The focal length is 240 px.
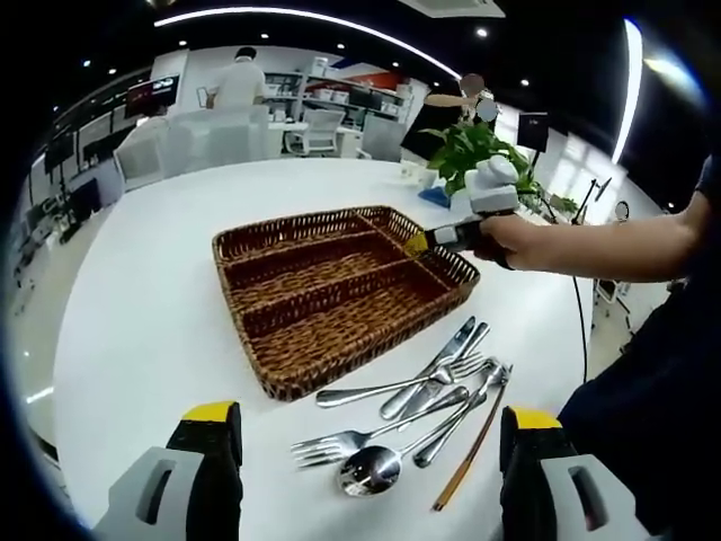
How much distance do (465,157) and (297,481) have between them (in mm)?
760

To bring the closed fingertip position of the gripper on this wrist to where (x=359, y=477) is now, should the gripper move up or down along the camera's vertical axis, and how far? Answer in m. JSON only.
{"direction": "down", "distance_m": 0.090}

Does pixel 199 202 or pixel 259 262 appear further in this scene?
pixel 199 202

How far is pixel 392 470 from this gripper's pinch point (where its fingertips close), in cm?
10.4

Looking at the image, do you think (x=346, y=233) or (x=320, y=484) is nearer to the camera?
(x=320, y=484)

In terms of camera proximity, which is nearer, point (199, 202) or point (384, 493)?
point (384, 493)

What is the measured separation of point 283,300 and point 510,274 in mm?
516

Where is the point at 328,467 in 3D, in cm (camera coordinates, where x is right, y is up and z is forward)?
(-3.9, -15.2, 16.2)

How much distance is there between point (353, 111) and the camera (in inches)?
137.60

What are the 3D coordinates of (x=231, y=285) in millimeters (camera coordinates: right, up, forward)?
(-183, 7, 267)

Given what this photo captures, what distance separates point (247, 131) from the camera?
2.321 ft

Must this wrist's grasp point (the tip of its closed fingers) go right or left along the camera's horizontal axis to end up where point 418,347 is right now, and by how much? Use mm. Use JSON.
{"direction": "right", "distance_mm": 59}

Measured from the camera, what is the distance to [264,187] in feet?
1.845

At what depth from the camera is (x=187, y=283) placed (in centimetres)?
26.7

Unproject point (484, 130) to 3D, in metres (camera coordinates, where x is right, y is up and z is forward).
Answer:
(0.370, 0.535, 0.592)

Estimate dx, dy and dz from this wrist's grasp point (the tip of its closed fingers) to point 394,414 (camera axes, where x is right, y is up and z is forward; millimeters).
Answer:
(24, -73, 92)

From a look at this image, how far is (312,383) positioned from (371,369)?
0.237ft

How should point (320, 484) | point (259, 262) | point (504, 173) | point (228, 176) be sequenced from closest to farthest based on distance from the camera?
point (320, 484), point (504, 173), point (259, 262), point (228, 176)

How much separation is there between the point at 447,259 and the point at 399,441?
31.0cm

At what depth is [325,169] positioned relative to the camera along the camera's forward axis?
2.605 ft

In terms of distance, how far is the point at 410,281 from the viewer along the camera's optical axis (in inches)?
14.09

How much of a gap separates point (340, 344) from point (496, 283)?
0.366 metres

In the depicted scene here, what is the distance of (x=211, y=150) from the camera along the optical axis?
65.4 cm

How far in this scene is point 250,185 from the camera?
562 mm

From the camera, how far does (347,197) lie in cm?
61.0

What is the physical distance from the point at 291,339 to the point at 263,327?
0.112ft

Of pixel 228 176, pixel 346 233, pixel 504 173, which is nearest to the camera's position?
pixel 504 173
